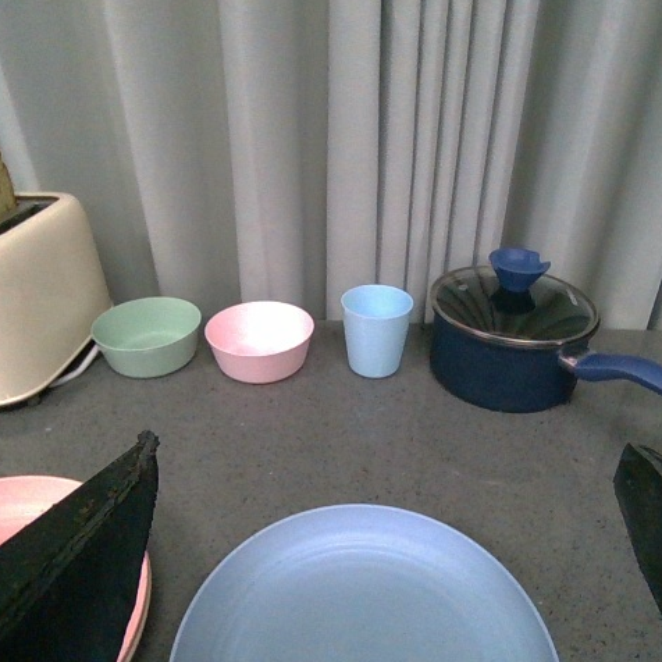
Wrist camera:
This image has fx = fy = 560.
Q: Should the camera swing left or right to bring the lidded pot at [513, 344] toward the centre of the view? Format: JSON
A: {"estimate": "right"}
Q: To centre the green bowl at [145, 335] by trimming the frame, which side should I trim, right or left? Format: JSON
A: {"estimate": "right"}
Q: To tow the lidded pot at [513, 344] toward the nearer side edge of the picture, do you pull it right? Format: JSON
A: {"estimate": "yes"}
